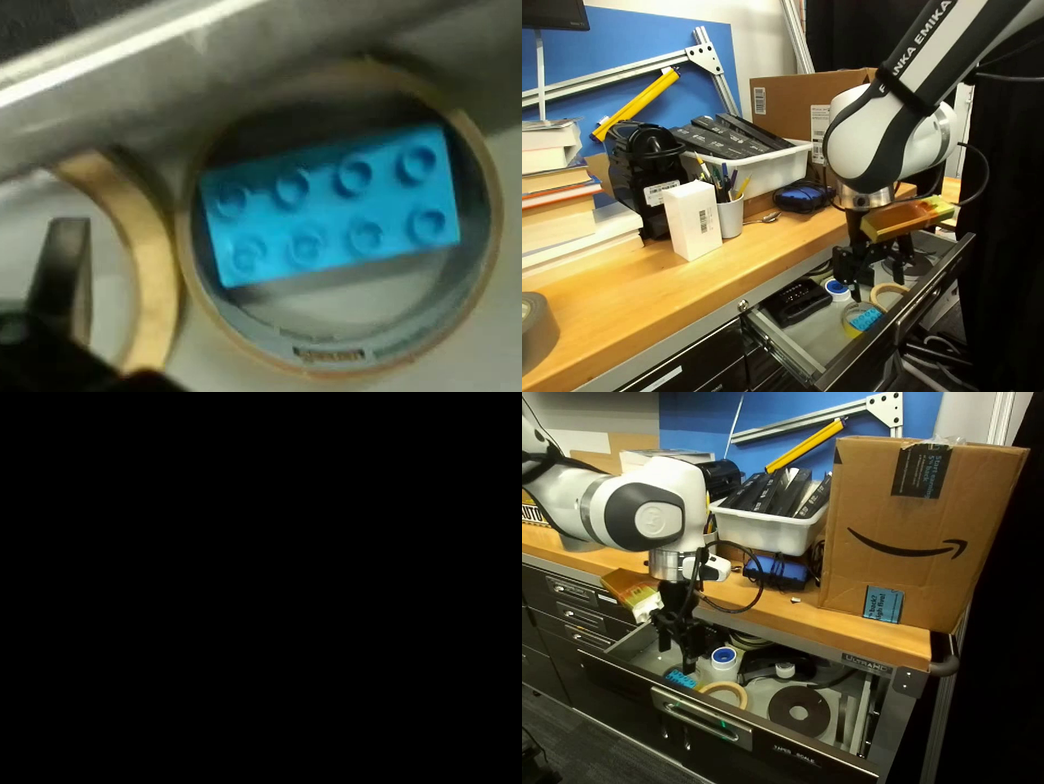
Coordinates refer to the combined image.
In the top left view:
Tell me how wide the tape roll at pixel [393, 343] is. About 8.5 centimeters
